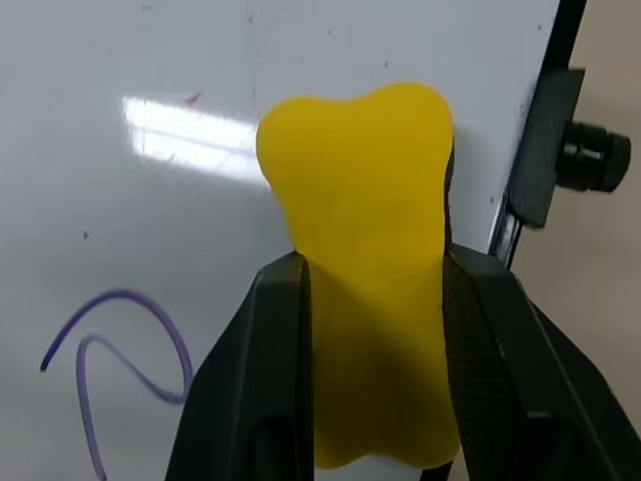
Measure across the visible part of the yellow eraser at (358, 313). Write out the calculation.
Actual size ≈ 6.4 cm
Opposite edges: (354, 98), (361, 456)
Size in pixels = √((361 - 354)² + (456 - 98)²) = 358 px
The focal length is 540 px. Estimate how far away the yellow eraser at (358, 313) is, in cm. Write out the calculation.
Depth = focal length · actual size / size in pixels = 540 · 6.4 / 358 = 9.7 cm
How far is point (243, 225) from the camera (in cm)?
12.1
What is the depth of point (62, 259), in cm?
12.9
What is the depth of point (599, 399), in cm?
6.5
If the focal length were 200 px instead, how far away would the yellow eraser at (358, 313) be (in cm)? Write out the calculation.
Depth = focal length · actual size / size in pixels = 200 · 6.4 / 358 = 3.6 cm
